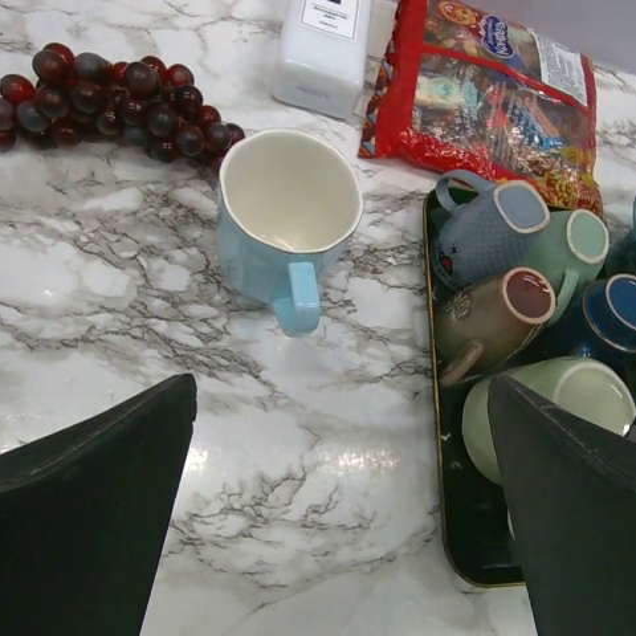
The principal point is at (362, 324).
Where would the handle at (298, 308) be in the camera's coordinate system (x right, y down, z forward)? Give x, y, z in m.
(-0.035, -0.009, 0.286)
